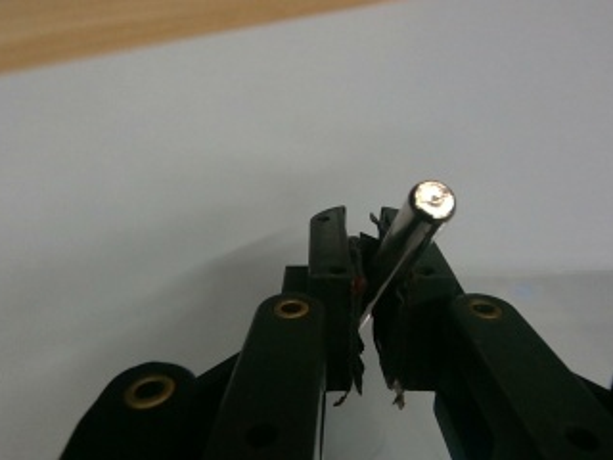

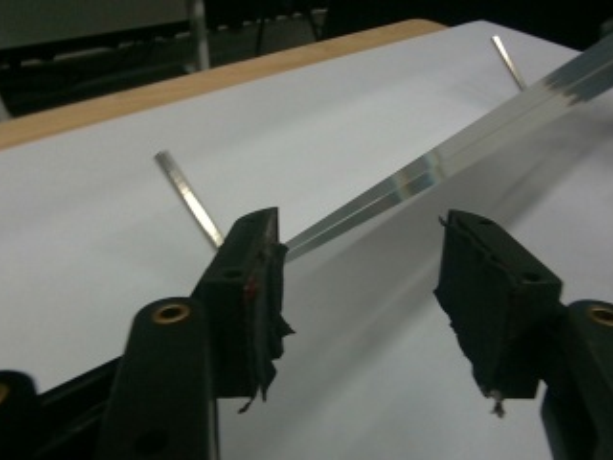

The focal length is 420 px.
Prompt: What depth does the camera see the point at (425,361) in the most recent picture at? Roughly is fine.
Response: 18 cm

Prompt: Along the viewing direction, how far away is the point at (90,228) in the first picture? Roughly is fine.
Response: 14 cm

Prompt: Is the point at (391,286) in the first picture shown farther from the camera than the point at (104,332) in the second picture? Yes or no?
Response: no

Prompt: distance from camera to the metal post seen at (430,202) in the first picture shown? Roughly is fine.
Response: 6 cm

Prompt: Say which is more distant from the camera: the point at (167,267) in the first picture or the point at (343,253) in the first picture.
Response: the point at (167,267) in the first picture

